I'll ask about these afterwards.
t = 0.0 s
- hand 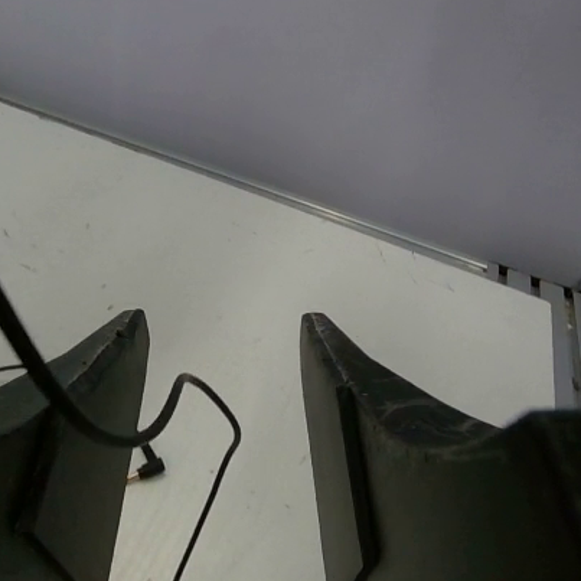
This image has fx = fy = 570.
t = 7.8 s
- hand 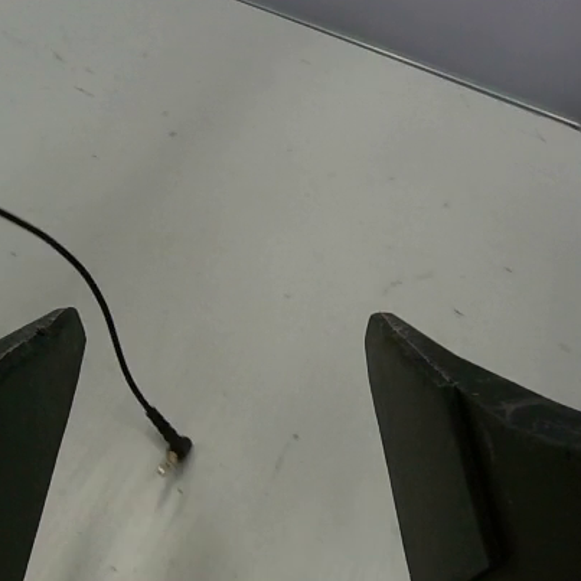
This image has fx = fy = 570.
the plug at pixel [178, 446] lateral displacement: Left: 20 mm.
